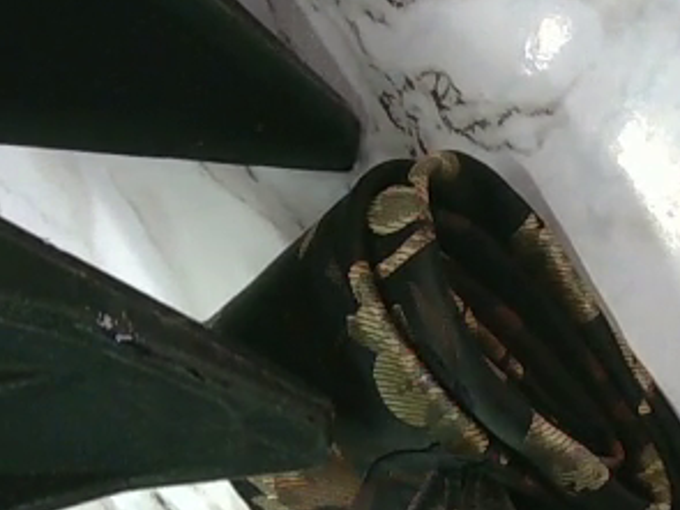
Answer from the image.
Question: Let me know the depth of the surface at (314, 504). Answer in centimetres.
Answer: about 15.0 cm

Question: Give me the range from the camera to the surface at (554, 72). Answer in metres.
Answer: about 0.153 m

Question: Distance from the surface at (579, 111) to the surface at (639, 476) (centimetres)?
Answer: about 6.1 cm

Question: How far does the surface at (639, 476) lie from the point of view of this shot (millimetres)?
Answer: about 140 mm

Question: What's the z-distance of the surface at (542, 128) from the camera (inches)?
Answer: about 6.1 in

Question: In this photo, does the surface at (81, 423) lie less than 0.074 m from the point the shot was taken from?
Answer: no

